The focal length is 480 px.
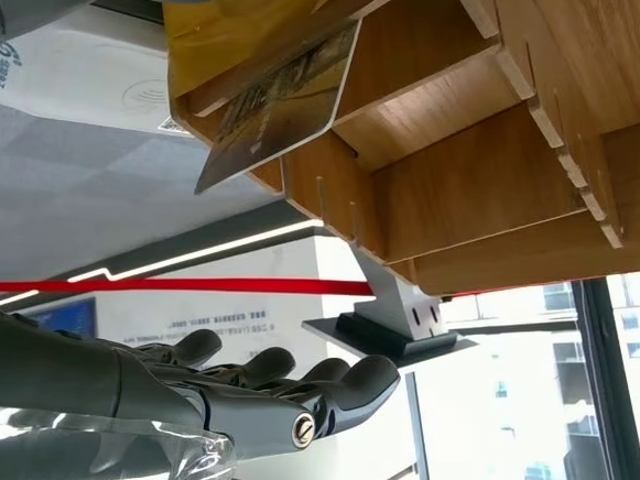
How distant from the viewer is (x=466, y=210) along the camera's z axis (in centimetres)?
21.4

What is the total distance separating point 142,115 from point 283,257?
3130 mm

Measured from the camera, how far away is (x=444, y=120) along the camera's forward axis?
21.1cm

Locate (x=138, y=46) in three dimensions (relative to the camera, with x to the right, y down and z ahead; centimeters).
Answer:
(-6.7, -7.1, 17.0)

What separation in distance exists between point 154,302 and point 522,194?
13.342 ft

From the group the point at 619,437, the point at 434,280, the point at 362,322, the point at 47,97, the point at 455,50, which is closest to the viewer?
the point at 455,50

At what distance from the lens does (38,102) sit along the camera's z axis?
189 mm

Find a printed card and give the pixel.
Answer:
[277, 95]

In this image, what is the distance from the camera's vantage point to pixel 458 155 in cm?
21.8

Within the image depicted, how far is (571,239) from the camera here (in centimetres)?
21.2

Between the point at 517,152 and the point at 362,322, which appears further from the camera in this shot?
the point at 362,322

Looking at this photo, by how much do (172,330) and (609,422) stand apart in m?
3.030

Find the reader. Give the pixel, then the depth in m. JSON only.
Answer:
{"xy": [89, 77], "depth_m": 0.181}

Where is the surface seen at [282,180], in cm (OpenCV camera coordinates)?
(-1.6, -2.4, 19.2)

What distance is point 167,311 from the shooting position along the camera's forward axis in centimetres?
384.0

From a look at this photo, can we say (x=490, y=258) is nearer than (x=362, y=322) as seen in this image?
Yes

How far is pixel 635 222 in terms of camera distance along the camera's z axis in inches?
7.77

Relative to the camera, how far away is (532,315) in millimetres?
3317

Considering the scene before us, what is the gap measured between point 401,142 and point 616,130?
0.273ft
